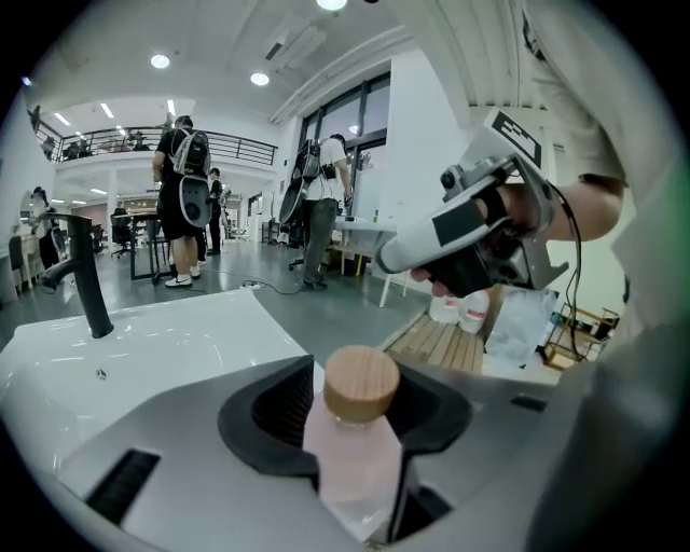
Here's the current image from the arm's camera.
Checking: how far is point (387, 252) from my camera right now in meters?
0.12
Taking point (334, 259) as the closer one, how much farther is point (261, 182) in meters?
2.49
From this vantage point, how far off is point (352, 264) in meters?
2.55
